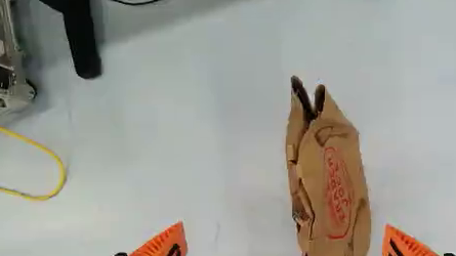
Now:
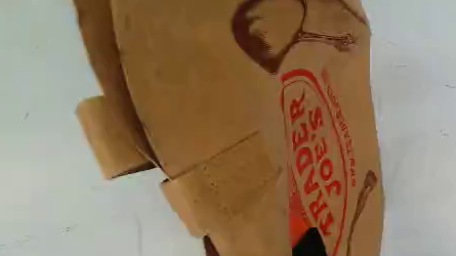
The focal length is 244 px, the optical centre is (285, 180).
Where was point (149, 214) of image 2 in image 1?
[227, 220]
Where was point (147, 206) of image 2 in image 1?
[227, 214]
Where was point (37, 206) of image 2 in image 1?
[163, 209]
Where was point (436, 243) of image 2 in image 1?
out of view
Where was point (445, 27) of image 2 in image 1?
[396, 131]
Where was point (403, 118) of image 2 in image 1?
[377, 175]
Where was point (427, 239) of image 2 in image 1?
hidden
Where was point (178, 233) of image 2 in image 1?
[241, 234]
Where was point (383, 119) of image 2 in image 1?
[366, 175]
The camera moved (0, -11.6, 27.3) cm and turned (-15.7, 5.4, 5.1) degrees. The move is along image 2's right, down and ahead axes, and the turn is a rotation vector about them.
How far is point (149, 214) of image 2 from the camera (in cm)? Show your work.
Same point in image 1: (227, 220)
Lens distortion: small
Without the rotation = (227, 220) rotated by (15.7, -5.4, -5.1) degrees = (204, 159)
Parallax in x = 204 − 149 = 55 px
Pixels from centre = 204 − 285 = -81 px
Depth = (focal length × move right − pixels from centre × move ahead) / parallax = (244 × 0 − (-81) × 27.3) / 55 = (0 − (-2211.3)) / 55 = 2211.3 / 55 = 40.2 cm
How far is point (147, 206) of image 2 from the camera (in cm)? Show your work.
Same point in image 1: (227, 214)
Lens distortion: small
Without the rotation = (227, 214) rotated by (15.7, -5.4, -5.1) degrees = (203, 153)
Parallax in x = 203 − 147 = 56 px
Pixels from centre = 203 − 285 = -82 px
Depth = (focal length × move right − pixels from centre × move ahead) / parallax = (244 × 0 − (-82) × 27.3) / 56 = (0 − (-2238.6)) / 56 = 2238.6 / 56 = 40.0 cm
